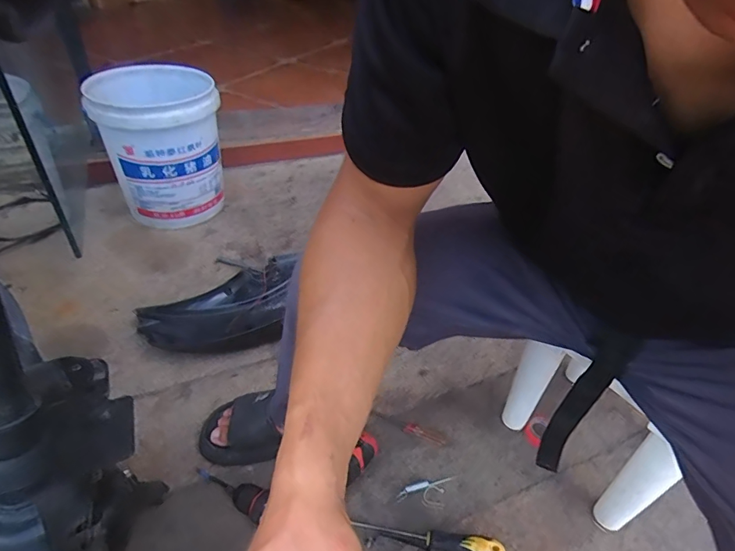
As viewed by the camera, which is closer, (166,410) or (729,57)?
(729,57)

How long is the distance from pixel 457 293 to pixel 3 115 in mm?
1289

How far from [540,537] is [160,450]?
0.60 metres

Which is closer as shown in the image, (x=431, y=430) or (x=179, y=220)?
(x=431, y=430)

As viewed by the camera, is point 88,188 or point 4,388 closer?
point 4,388

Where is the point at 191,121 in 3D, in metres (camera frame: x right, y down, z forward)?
(-0.401, -0.350, 1.010)

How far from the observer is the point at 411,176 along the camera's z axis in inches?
11.66

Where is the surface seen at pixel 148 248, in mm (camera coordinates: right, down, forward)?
(-515, -64, 1048)

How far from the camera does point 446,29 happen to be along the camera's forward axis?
8.57 inches

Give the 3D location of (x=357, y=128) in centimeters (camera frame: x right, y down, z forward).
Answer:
(-0.6, -9.7, 29.4)

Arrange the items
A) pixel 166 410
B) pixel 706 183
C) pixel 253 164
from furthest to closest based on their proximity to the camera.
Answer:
pixel 253 164, pixel 166 410, pixel 706 183

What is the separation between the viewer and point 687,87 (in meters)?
0.20

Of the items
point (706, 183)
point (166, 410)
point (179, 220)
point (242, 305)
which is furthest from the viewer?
point (179, 220)

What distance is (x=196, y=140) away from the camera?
1043mm

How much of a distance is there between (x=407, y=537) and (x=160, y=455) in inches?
15.96

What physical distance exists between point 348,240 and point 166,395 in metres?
0.63

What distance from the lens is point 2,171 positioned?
1123mm

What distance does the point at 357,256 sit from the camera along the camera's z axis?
1.060 ft

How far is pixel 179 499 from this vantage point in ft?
2.18

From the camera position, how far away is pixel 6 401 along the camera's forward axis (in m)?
0.23

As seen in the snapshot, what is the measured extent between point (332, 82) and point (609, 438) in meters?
1.52

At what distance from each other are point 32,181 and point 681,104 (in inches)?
55.72

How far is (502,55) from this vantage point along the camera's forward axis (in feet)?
0.71
